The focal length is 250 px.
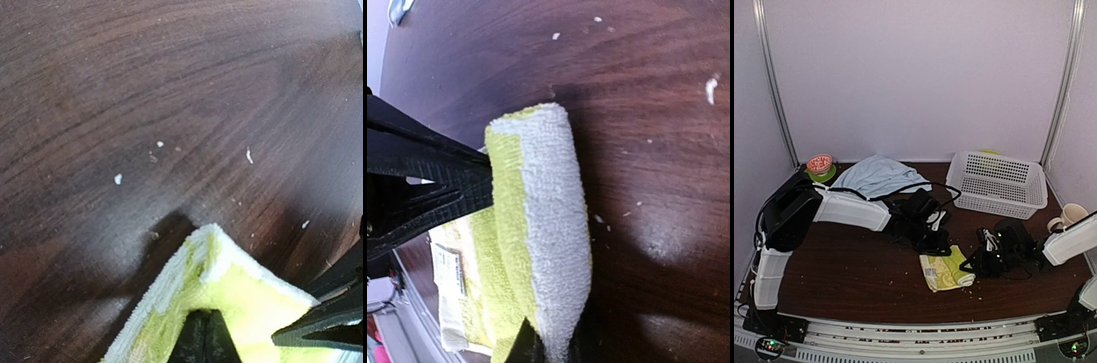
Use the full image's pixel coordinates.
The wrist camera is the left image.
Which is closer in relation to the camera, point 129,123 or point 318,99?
point 129,123

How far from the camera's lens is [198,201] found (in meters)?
0.108

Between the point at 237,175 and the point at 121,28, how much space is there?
85mm

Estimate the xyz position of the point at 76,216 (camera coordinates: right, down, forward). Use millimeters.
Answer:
(-36, 12, 82)

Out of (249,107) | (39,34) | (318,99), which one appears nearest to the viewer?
(39,34)

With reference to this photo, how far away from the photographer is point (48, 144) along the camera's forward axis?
7.7 cm

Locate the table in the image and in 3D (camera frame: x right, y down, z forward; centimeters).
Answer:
[118, 179], at (-2.3, -0.1, 9.0)

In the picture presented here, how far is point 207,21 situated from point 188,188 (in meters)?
0.084

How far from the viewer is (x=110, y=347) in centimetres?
8.5

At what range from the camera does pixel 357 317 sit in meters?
0.092

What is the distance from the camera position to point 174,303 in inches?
3.28

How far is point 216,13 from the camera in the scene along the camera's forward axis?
0.114 m

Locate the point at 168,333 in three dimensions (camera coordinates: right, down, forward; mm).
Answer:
(-6, 54, 80)

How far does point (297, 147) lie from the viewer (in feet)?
0.482

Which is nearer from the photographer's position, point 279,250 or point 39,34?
point 39,34

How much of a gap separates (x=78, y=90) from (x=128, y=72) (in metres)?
0.021

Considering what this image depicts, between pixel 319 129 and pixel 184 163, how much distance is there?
11.9 cm

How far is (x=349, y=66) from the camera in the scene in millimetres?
207
